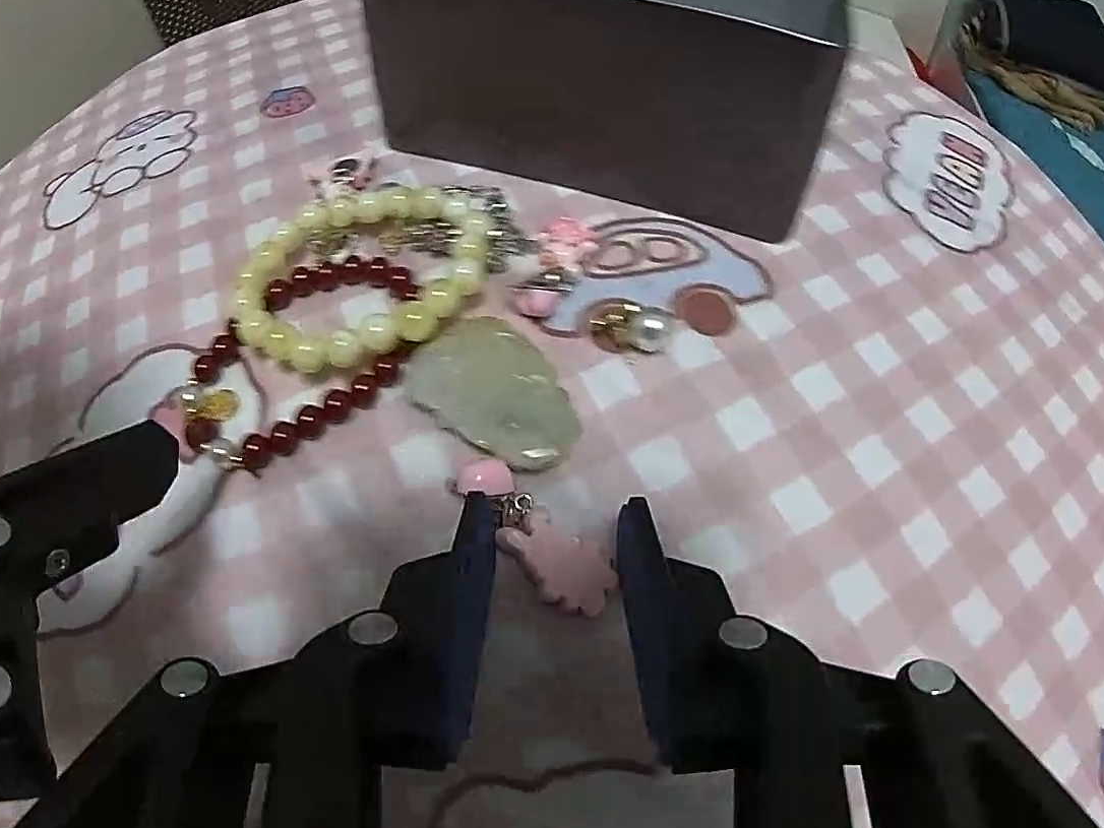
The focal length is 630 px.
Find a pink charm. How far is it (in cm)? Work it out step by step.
Pixel: (573, 578)
Edge pixels: (536, 583), (583, 543)
Size in the image = √((583 - 536)² + (583 - 543)²) = 62 px
True size ≈ 1.3 cm
Depth = focal length × true size / size in the image = 630 × 1.3 / 62 = 13.2 cm
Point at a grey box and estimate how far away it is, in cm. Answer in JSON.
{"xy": [624, 56], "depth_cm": 15.0}
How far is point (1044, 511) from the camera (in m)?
0.128
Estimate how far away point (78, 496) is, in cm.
8.0
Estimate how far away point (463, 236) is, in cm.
17.0
